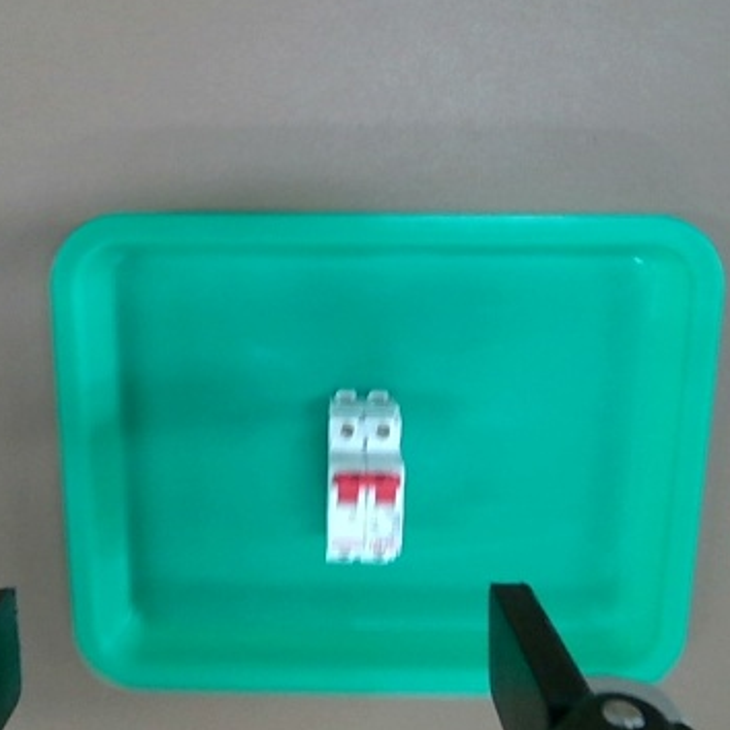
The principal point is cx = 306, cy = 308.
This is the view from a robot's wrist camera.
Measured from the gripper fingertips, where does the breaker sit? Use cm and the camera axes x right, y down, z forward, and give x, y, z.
[3.9, 1.7, 20.9]
